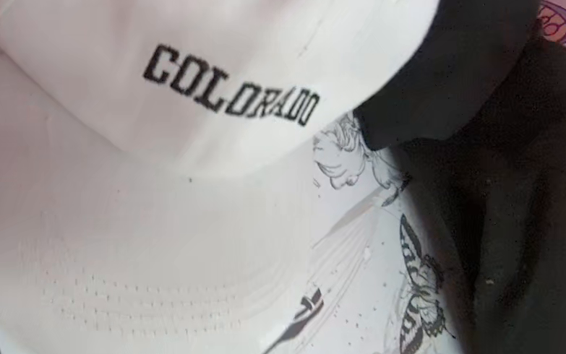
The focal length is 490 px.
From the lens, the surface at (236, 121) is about 7 in away.
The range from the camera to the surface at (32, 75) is 6 in.
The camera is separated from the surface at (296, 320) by 10 in.
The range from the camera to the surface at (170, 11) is 6 in.
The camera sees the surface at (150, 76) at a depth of 6 in.
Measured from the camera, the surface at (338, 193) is 12 in away.
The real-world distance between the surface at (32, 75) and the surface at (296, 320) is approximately 7 in.
